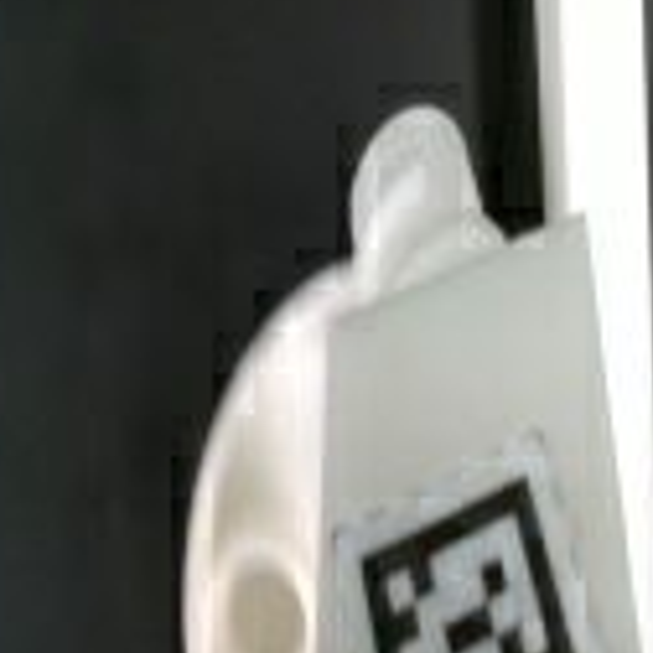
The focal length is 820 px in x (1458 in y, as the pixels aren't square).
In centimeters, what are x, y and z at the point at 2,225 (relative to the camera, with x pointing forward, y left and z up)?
(23.8, 8.8, 1.5)

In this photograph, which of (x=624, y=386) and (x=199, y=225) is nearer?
(x=624, y=386)

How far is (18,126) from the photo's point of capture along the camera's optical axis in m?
0.237

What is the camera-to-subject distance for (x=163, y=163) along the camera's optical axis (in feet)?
0.770

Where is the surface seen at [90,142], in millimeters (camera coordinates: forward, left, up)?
(236, 64, 28)

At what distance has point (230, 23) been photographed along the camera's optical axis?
0.764 feet

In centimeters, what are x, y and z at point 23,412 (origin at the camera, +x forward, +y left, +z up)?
(23.9, 8.3, -1.3)

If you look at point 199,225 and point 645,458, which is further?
point 199,225

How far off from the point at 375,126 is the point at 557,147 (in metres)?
0.051

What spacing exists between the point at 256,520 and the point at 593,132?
0.104 m

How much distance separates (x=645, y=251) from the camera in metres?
0.197

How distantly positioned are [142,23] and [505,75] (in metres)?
0.101

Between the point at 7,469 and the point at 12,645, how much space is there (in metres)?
0.028

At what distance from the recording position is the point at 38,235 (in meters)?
0.238

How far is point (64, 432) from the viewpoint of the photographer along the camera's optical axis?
0.781 feet

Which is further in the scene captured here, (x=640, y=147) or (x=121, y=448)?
(x=121, y=448)

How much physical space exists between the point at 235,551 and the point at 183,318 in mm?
41

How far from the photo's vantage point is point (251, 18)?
0.763 ft

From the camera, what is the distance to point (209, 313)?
0.769ft

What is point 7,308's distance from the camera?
0.783 feet

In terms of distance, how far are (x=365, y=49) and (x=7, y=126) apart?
0.322 ft
